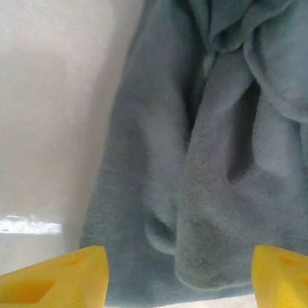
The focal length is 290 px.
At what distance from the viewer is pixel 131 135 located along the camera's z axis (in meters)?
0.127

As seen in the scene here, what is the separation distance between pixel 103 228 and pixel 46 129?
0.050 m

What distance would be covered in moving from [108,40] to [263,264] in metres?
0.107

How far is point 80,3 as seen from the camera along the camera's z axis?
11.8 cm

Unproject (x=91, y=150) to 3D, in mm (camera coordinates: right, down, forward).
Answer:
(-29, -2, 134)

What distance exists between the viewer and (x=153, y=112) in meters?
0.124

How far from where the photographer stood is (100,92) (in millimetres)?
129

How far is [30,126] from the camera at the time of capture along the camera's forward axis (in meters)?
0.122

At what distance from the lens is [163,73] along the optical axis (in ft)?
0.401

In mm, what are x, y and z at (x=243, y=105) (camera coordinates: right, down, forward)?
(39, -21, 120)

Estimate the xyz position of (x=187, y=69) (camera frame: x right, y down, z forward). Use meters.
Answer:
(0.015, -0.038, 0.126)

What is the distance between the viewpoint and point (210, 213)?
0.116 metres

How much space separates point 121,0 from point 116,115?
5.0cm

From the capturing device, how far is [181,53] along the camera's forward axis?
12.4 cm

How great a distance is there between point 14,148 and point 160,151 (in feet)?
0.200

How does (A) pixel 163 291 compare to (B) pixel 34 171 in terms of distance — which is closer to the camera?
(B) pixel 34 171

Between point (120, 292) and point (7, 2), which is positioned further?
point (120, 292)

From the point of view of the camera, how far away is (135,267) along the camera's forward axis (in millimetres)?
140

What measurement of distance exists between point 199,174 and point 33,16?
0.090m

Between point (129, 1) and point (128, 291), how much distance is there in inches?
5.31
